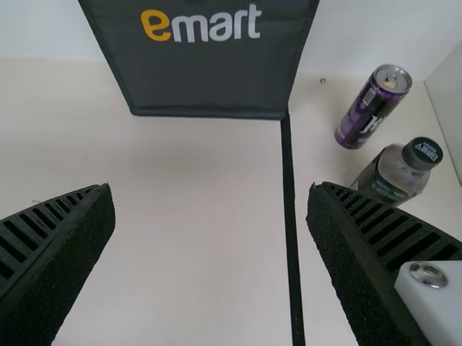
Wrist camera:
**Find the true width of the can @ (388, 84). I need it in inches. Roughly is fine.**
2 inches

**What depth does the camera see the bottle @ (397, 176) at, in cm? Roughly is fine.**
36 centimetres

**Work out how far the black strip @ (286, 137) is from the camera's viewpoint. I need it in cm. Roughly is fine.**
53 centimetres

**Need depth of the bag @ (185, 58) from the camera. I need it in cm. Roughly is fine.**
41 centimetres

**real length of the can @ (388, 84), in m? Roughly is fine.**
0.16 metres

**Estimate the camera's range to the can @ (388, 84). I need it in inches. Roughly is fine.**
16 inches

